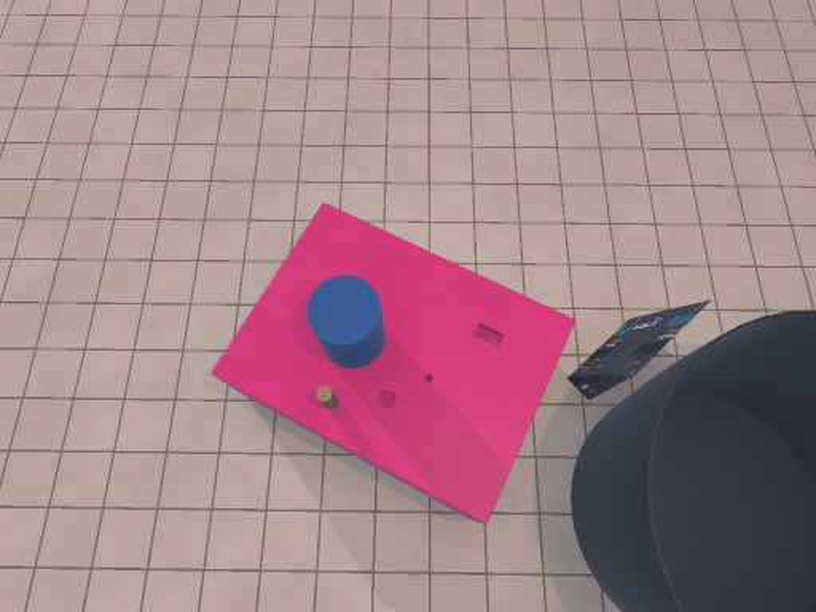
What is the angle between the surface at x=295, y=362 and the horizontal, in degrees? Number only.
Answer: 0
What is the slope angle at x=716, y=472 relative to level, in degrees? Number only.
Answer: 0
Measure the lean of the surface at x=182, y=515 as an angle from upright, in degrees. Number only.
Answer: 90
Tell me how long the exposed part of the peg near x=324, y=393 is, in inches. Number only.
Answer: 1
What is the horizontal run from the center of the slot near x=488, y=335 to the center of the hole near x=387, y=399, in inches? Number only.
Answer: 3
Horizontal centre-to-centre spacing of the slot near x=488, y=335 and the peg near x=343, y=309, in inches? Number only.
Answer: 3
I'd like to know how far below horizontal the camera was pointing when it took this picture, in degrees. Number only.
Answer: 70
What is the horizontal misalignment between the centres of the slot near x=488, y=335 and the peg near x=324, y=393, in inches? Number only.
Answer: 4
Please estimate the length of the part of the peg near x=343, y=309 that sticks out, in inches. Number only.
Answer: 2
